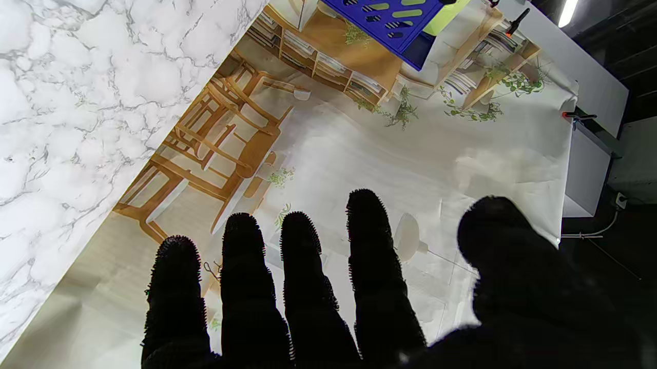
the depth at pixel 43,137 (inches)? Approximately 8.9 inches.
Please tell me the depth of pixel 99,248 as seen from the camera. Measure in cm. That's 51.9 centimeters.
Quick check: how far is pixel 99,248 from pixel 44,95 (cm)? Close to 41.7 centimeters.
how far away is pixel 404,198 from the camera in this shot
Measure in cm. I'd say 78.7 centimeters.
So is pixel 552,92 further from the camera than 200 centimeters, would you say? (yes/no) no
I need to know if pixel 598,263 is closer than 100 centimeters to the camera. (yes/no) no
